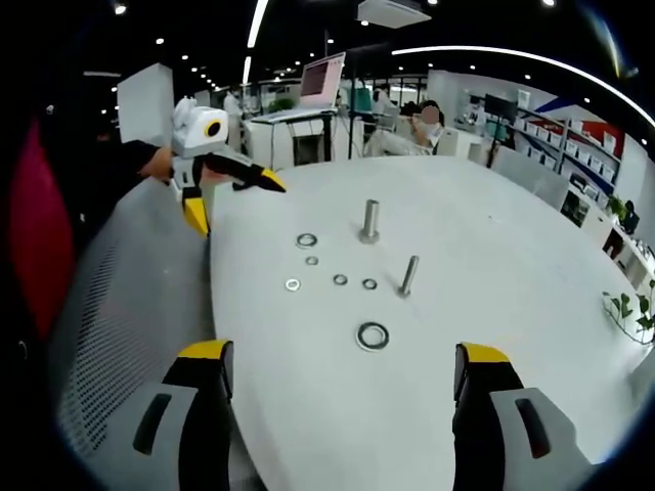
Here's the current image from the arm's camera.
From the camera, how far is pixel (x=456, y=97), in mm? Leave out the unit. 3382
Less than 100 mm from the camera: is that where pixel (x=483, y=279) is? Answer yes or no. No.
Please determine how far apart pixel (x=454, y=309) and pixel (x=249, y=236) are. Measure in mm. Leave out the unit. 334
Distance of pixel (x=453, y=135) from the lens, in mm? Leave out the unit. 2703
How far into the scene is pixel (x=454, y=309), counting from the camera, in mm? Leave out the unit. 237
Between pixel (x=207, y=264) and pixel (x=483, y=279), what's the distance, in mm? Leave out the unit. 435
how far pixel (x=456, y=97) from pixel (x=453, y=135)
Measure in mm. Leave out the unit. 1931
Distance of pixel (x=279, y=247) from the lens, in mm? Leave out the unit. 330
